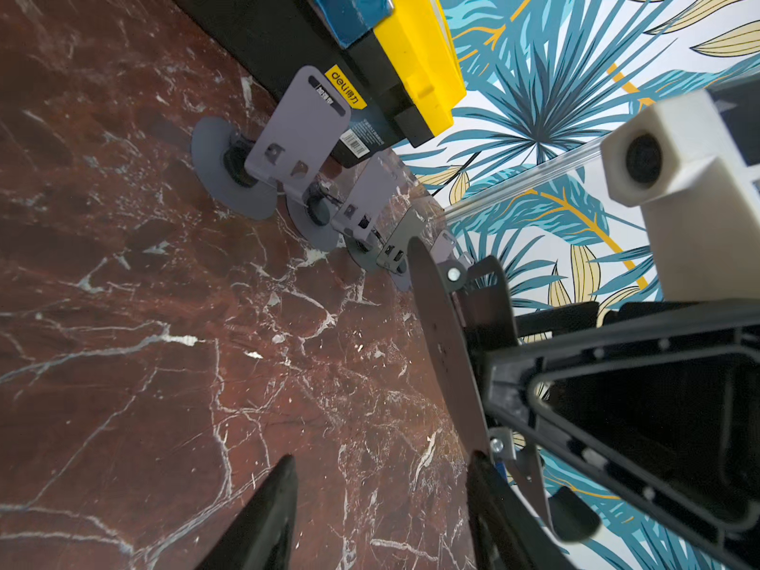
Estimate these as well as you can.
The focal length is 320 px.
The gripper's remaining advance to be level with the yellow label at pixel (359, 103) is 34.3cm.
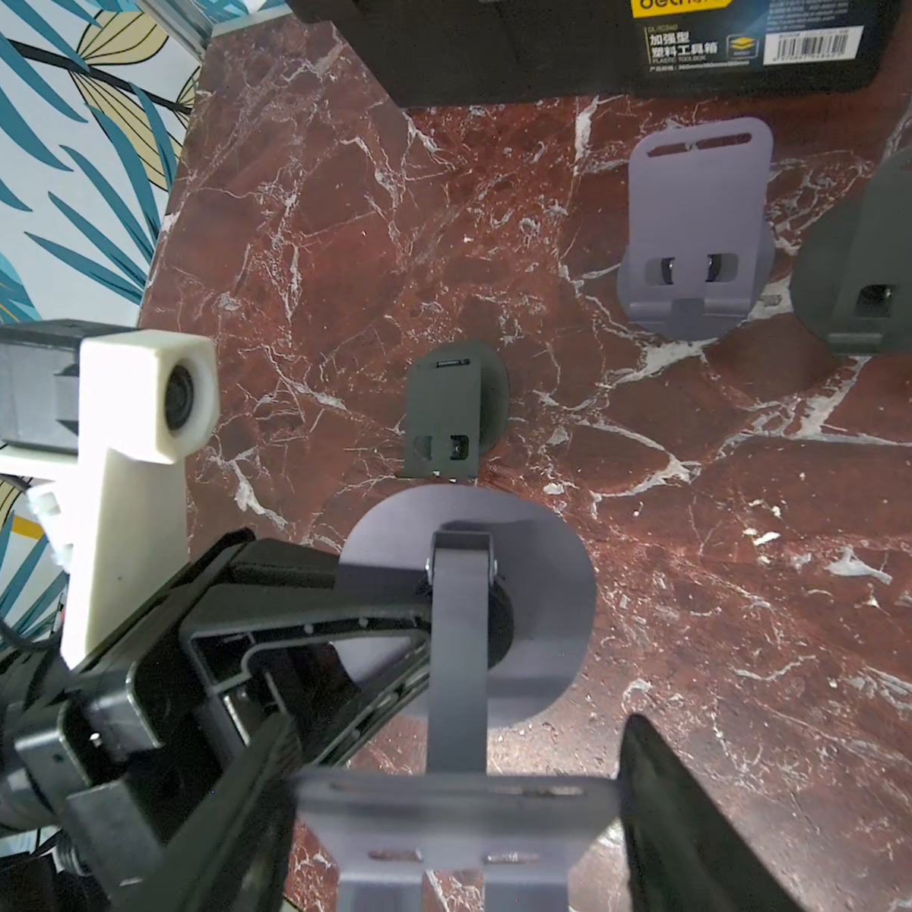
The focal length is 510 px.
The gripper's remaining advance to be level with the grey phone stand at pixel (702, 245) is 20.4cm.
